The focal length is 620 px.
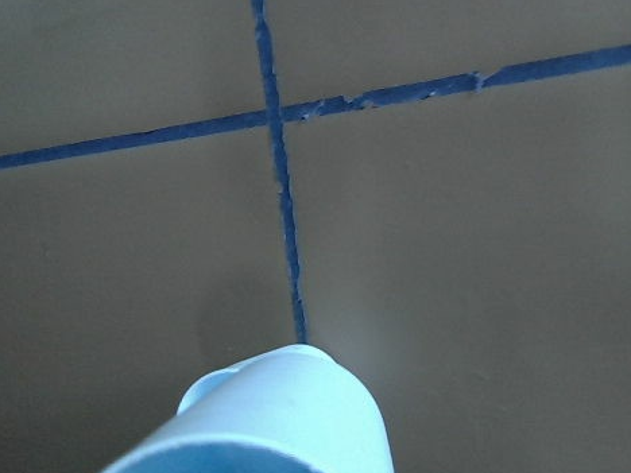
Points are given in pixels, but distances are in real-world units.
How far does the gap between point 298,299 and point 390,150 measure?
110 mm

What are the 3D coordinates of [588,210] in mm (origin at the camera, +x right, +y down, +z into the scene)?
(143, -13, 321)

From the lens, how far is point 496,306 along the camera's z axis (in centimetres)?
34.6

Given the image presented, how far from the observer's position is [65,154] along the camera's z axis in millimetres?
450

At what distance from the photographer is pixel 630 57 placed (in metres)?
0.30

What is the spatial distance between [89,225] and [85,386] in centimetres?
11.8

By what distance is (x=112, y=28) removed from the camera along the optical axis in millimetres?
422

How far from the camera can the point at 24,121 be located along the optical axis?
0.46 meters

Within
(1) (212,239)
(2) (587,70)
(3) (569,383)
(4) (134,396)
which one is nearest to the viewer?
(2) (587,70)

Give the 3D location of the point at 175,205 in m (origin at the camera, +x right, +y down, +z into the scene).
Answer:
(-0.093, -0.021, 0.420)

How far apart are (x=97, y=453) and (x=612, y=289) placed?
1.217ft

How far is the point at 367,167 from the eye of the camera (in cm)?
36.5

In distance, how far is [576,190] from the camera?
1.057 ft

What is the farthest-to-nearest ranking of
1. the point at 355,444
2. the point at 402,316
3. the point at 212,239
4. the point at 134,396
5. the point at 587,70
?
the point at 134,396 > the point at 212,239 > the point at 402,316 > the point at 587,70 > the point at 355,444

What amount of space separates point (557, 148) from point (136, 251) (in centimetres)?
28.1

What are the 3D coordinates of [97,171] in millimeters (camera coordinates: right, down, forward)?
(-152, -46, 441)

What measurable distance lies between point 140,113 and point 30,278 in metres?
0.16

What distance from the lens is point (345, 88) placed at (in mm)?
364

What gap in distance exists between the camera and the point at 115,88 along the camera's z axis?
0.43m

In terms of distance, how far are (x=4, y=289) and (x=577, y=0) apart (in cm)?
44.2

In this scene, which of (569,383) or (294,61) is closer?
(569,383)

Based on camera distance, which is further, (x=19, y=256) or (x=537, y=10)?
(x=19, y=256)

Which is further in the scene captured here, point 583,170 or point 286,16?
point 286,16
